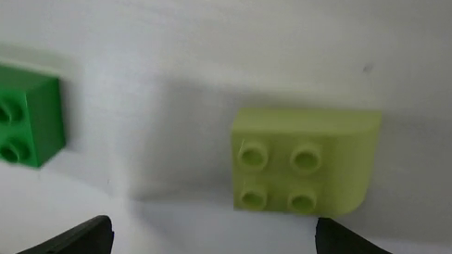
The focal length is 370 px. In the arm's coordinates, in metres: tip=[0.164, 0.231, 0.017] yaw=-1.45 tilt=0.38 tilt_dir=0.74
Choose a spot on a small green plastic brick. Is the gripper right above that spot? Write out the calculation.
Small green plastic brick: pixel (6, 107)
Going straight down, the gripper lands at: (217, 214)
Error right in the image: about -0.066 m
Error up in the image: about 0.051 m
Image right, in the arm's axes = (cos(yaw), sin(yaw)) = (cos(-1.45), sin(-1.45)) = (0.121, -0.993)
Image up, in the arm's axes = (-sin(yaw), cos(yaw)) = (0.993, 0.121)
Move = error right * image right + error up * image up = -0.066 * (0.121, -0.993) + 0.051 * (0.993, 0.121) = (0.043, 0.072) m
Goal = tip + move = (0.164, 0.231) + (0.043, 0.072) = (0.207, 0.303) m
Length of the move = sqrt(0.043^2 + 0.072^2) = 0.084 m
Lined up (within 0.02 m)? 0.084 >= 0.02, so no
